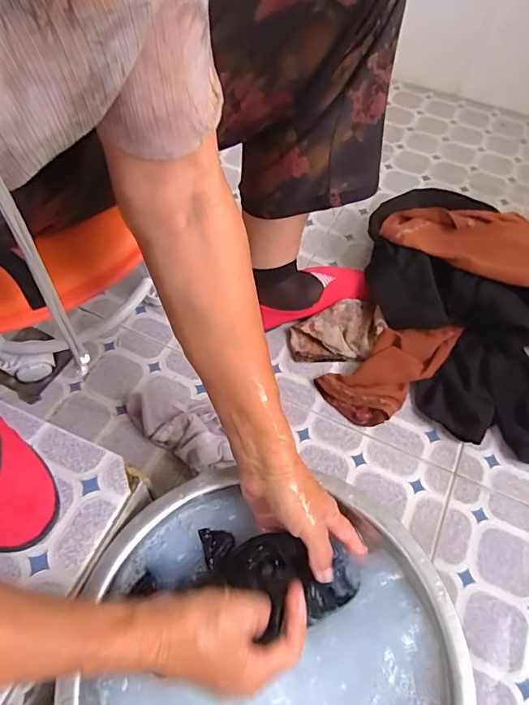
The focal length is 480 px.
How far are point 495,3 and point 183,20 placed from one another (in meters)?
0.98

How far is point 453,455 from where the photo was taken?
60.4 centimetres

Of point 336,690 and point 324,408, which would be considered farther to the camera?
point 324,408

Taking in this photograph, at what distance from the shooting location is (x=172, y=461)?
22.91 inches

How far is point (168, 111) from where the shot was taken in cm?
28.1

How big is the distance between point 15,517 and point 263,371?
240 millimetres

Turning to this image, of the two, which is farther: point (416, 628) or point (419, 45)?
point (419, 45)

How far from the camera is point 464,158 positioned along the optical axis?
0.96 meters

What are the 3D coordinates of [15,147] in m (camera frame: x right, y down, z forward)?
(-0.139, -0.115, 0.268)

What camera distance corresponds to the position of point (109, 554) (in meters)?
0.43

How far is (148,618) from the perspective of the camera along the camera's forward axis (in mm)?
315

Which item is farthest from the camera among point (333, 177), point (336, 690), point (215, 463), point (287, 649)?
point (215, 463)

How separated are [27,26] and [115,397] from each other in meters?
0.48

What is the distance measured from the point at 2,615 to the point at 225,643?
0.14m

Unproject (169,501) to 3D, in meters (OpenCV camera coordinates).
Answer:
(-0.092, 0.144, 0.462)

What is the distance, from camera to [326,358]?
2.238 ft

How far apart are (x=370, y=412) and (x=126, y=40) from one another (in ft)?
1.64

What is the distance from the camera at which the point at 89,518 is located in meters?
0.44

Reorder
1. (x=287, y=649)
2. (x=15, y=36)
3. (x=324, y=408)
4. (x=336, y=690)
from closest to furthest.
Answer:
1. (x=15, y=36)
2. (x=287, y=649)
3. (x=336, y=690)
4. (x=324, y=408)

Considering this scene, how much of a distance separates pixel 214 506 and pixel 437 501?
27.3 centimetres

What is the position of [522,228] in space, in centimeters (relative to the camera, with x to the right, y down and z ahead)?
(37.3, -18.0, 69.3)

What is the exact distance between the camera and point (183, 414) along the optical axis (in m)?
0.59

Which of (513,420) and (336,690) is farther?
(513,420)
